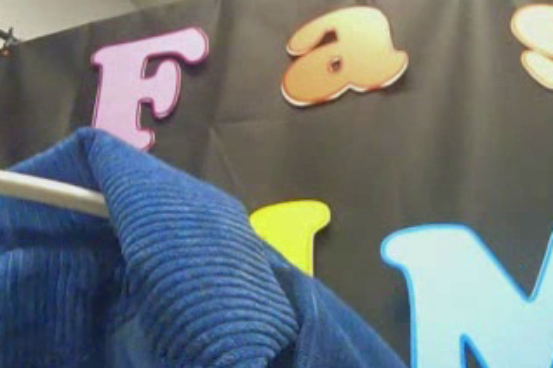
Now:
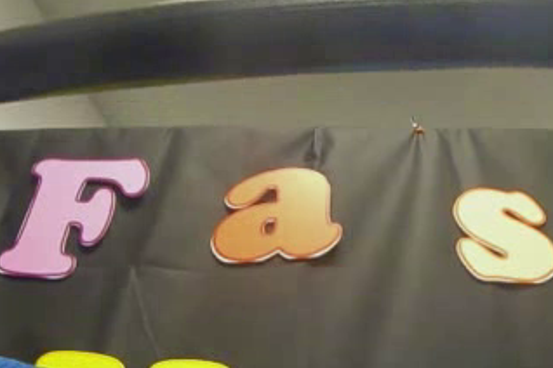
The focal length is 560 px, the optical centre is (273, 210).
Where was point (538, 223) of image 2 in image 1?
out of view
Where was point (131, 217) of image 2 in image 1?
[198, 83]
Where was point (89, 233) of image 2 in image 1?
[161, 105]
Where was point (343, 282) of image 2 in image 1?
[418, 105]
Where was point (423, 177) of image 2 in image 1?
[475, 1]
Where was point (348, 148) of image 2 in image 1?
out of view
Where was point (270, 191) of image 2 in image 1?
[329, 33]
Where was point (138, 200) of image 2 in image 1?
[201, 66]
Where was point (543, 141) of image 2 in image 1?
out of view
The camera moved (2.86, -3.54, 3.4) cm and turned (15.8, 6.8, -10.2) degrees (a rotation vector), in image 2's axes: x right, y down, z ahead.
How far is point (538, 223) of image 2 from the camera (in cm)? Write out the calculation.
Match in image 1: out of view, so can't triangulate
Depth ≈ 90.2 cm
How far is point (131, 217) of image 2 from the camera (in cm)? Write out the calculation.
Match in image 1: (198, 83)
Lens distortion: too large to triangulate
Depth ≈ 105.6 cm
